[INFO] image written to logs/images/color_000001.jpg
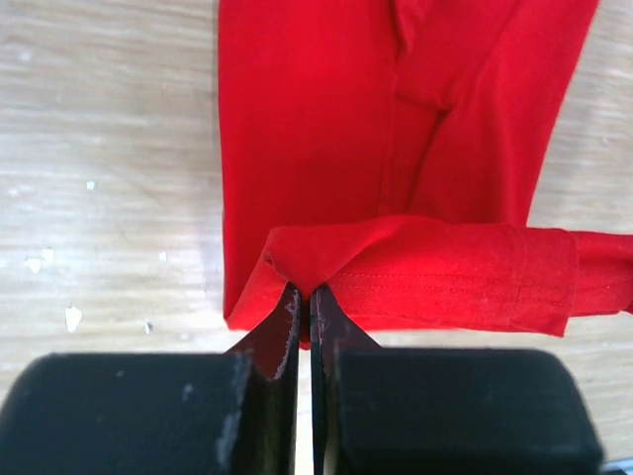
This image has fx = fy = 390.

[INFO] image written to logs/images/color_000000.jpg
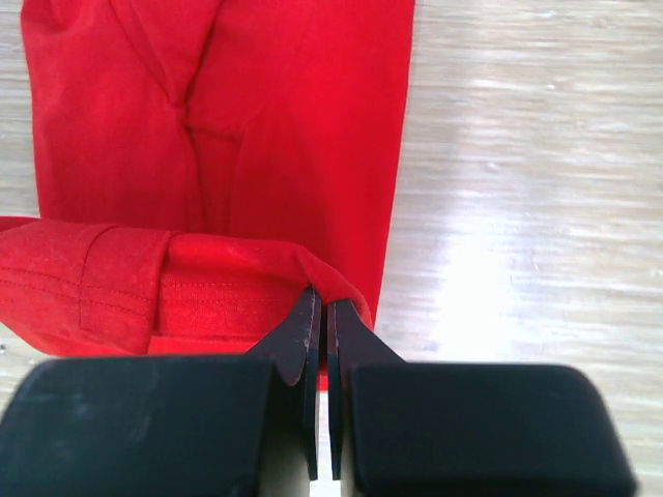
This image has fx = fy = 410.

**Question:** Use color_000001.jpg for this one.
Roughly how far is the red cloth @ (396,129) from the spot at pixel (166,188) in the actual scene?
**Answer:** ~15.1 centimeters

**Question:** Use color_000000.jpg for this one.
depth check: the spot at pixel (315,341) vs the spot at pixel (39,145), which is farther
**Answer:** The spot at pixel (39,145)

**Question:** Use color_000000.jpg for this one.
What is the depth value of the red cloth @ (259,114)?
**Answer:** ~25.3 centimeters

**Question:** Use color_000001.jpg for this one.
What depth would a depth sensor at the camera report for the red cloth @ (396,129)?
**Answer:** ~25.5 centimeters

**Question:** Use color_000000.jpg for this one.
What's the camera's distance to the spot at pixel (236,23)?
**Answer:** ~24.7 centimeters

